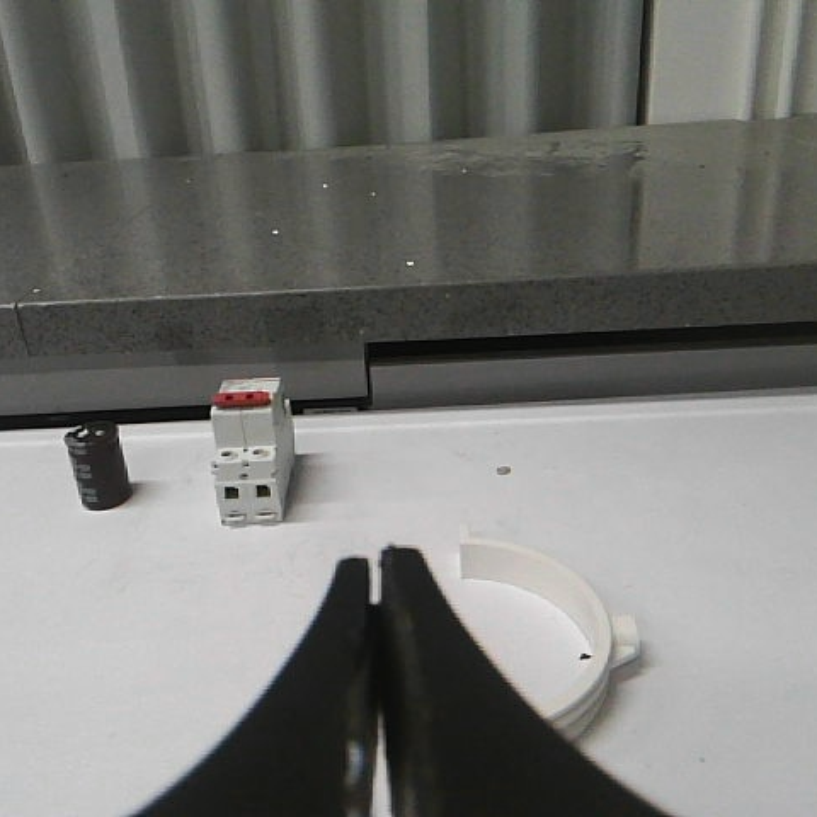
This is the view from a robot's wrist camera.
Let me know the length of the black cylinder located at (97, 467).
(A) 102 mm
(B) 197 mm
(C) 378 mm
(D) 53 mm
D
